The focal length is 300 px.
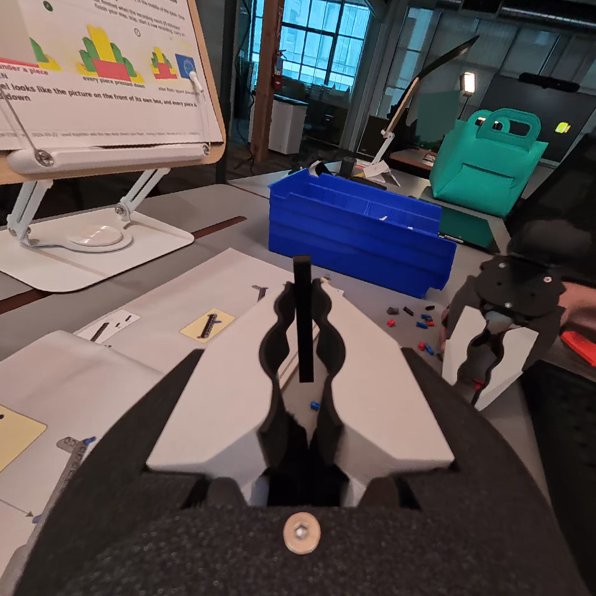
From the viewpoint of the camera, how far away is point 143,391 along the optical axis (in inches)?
8.93

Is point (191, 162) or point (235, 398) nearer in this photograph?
point (235, 398)

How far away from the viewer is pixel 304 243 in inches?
19.28

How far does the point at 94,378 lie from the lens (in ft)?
0.764

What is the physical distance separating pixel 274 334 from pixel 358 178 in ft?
3.887

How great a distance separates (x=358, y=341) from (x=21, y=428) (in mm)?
236

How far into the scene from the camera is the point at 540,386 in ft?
1.061

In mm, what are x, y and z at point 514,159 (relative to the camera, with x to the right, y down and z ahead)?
(759, -479, 1081)

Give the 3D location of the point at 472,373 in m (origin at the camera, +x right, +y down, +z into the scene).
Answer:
(0.219, 0.095, 0.366)

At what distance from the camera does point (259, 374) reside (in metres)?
0.085

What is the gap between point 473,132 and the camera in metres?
1.091

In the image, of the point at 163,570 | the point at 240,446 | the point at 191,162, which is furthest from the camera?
the point at 191,162

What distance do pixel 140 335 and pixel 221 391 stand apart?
0.821 ft

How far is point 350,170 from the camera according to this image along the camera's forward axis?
120.9 cm

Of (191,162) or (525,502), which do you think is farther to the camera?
(191,162)

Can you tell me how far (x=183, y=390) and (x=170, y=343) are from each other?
9.14 inches

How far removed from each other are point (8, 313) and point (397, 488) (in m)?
0.374

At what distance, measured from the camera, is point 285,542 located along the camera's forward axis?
1.81 inches

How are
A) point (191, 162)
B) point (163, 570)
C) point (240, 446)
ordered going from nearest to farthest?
point (163, 570) < point (240, 446) < point (191, 162)

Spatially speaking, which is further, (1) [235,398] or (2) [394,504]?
(1) [235,398]

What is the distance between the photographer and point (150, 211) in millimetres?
557

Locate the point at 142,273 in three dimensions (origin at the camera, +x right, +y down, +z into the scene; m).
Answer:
(-0.194, -0.029, 0.391)
